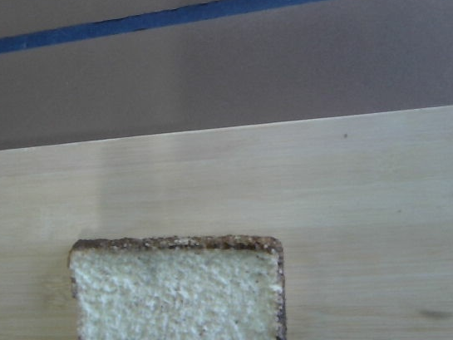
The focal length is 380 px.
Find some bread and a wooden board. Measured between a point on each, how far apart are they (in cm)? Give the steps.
Bread: at (213, 288), depth ≈ 19.8 cm
Wooden board: at (368, 198), depth ≈ 19.4 cm
Offset in the image plane ≈ 9.1 cm
Depth offset = 19.8 − 19.4 = 0.4 cm
Straight-line distance = √(offset in the image plane² + depth offset²) = √(9.1² + 0.4²) = 9.1 cm
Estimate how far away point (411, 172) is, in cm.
19.2
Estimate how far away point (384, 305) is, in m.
0.189
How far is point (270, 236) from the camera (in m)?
0.199
